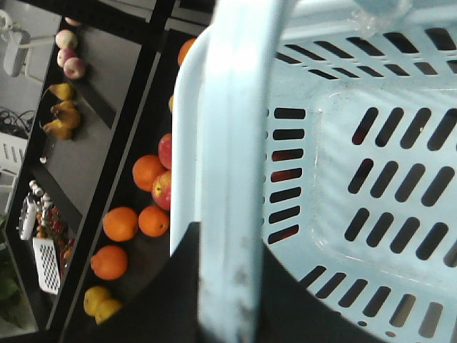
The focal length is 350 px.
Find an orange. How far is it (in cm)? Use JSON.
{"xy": [153, 218], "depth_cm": 84.3}
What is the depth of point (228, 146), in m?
0.07
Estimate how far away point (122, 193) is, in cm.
97.3
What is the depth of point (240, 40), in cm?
7.4
